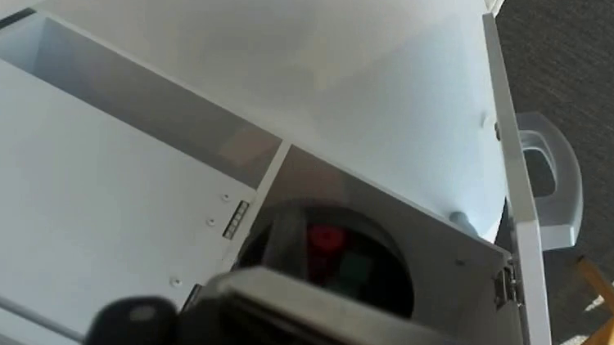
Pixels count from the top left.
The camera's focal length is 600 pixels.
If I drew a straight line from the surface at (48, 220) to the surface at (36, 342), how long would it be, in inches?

About 3.3 inches.

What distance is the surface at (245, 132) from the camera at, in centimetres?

57.4 centimetres.

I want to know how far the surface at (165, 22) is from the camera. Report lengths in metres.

Roughly 0.613 metres from the viewpoint.

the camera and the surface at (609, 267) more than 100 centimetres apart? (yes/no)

Yes

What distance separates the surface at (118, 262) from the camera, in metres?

About 0.368 metres from the camera.

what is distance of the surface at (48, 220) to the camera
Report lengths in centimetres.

Maybe 37.1 centimetres.

